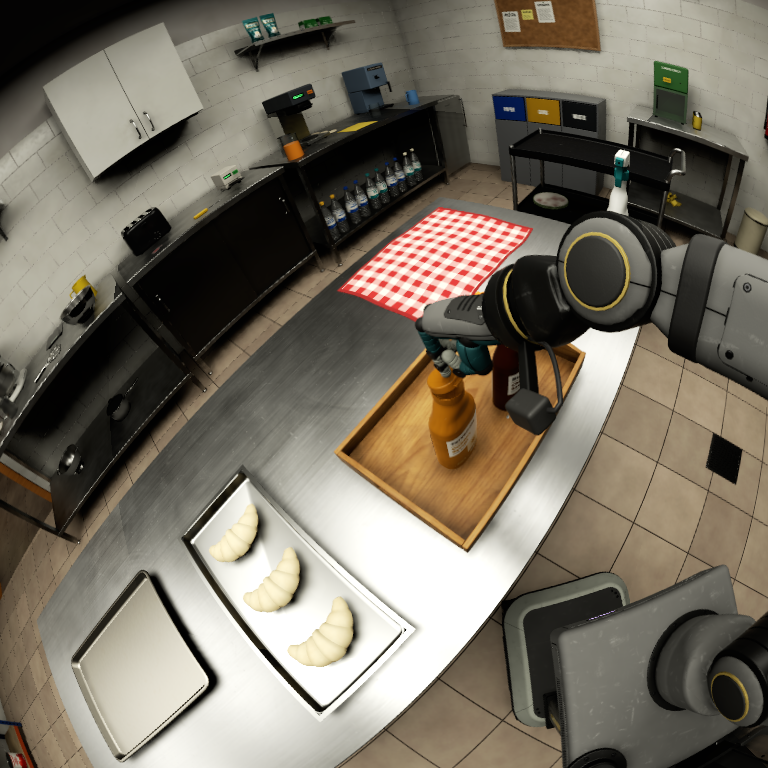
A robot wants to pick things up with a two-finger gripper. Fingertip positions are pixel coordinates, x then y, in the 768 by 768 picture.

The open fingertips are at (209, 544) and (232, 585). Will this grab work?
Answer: No

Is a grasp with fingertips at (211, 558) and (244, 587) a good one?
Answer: No

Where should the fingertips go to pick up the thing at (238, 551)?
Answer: [[231, 524], [255, 562]]

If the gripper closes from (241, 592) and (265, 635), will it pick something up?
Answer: No

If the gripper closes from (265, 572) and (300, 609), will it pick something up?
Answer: Yes

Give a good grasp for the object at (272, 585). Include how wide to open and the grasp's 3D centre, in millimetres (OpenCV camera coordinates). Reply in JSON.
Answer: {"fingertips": [[266, 571], [294, 613]], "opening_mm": 79, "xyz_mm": [-152, 304, 433]}

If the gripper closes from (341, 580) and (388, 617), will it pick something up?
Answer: No

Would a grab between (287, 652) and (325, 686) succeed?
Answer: No

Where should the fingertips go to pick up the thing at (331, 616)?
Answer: [[313, 625], [350, 661]]

